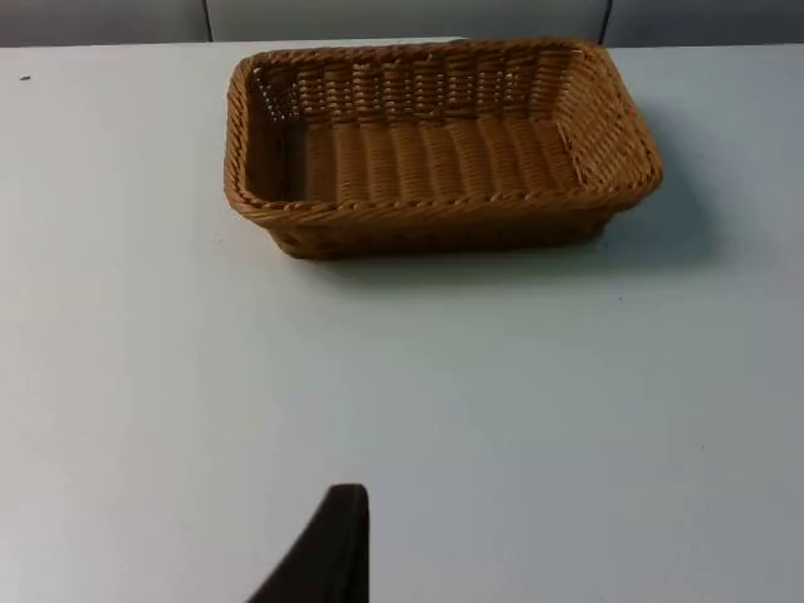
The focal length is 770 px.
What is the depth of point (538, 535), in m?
0.420
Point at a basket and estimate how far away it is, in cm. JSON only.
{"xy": [440, 146], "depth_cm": 63.6}
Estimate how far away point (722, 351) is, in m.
0.509
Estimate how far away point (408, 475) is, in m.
0.441
